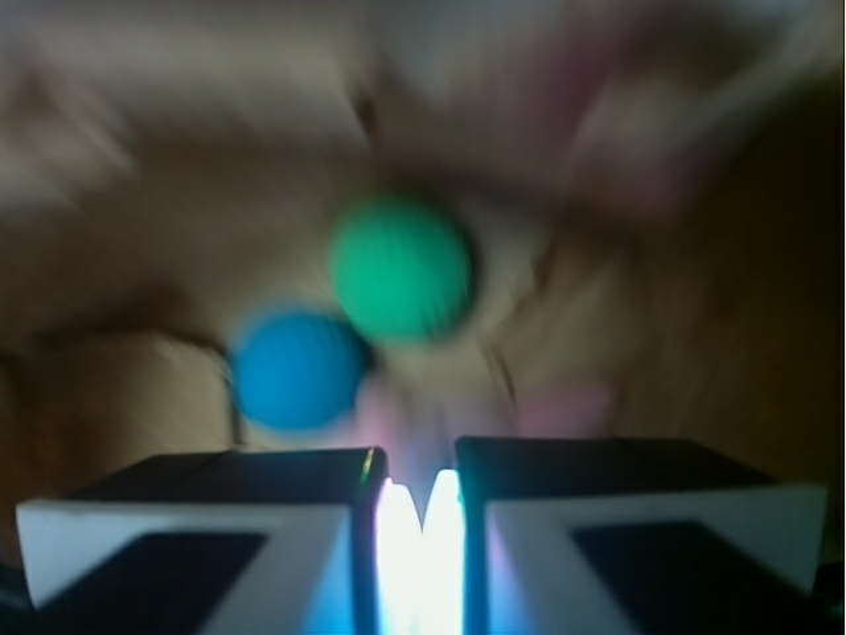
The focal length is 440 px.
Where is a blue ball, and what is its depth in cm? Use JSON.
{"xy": [298, 371], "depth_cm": 12.1}
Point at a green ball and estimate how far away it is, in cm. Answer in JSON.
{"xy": [399, 269], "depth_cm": 11.1}
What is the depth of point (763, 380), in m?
0.114
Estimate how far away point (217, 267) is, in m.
0.159
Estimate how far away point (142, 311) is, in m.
0.169
